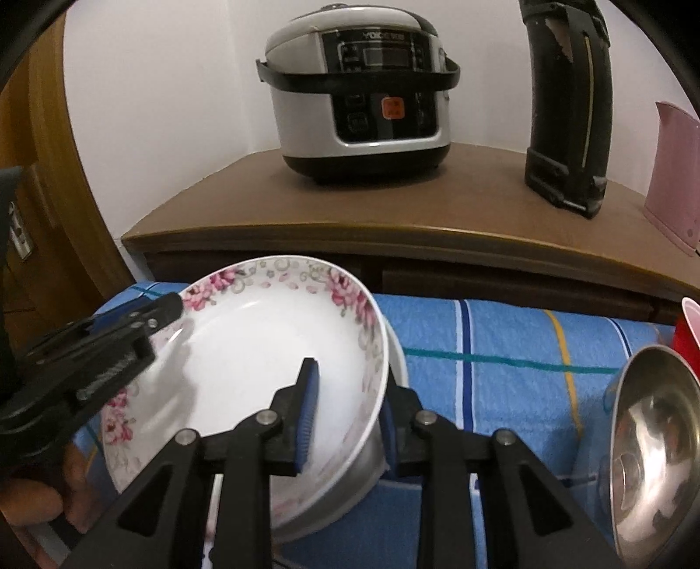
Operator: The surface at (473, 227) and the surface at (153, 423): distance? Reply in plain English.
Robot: Straight-line distance, the surface at (473, 227) to the surface at (153, 423): 26.0 cm.
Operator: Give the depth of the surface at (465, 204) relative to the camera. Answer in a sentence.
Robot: The z-distance from the camera to the surface at (465, 204) is 21.1 cm.
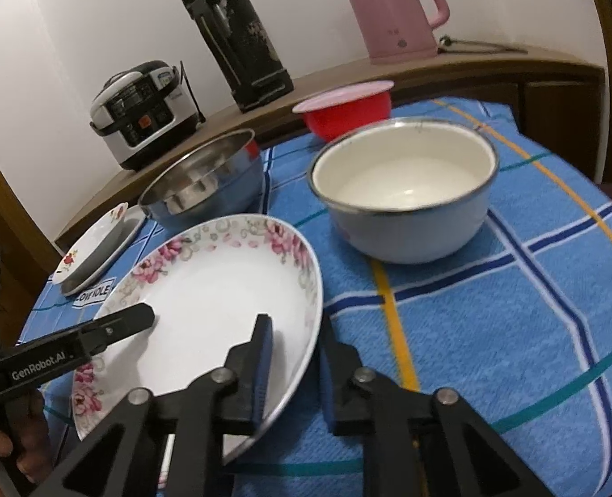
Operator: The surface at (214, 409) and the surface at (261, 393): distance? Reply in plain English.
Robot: Straight-line distance, the surface at (214, 409) to the surface at (261, 393): 1.9 cm.
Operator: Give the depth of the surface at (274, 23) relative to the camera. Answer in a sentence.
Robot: The z-distance from the camera to the surface at (274, 23) is 54.5 cm.
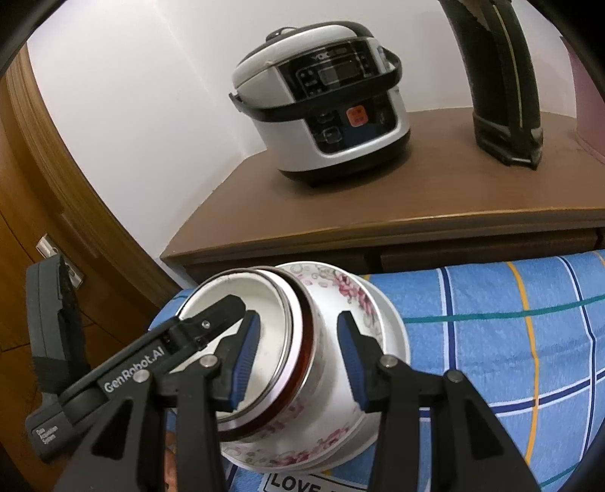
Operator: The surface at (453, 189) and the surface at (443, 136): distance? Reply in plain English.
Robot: Straight-line distance, the surface at (453, 189) to the surface at (443, 136): 16.4 cm.
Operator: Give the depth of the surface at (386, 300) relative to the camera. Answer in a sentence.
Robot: The z-distance from the camera to the surface at (386, 300) is 18.8 cm.
